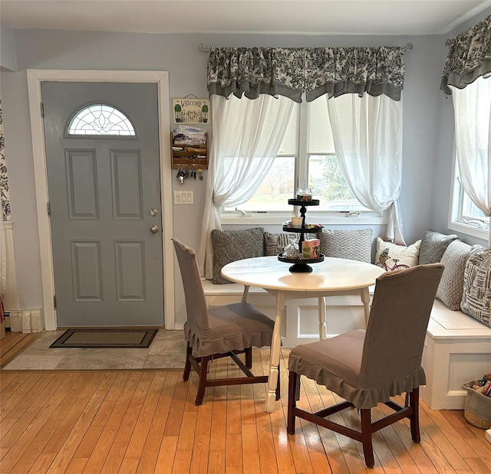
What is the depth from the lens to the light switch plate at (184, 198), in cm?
368.6
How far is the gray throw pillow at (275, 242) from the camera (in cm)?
364.8
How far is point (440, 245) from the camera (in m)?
3.408
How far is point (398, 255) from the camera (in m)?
3.617
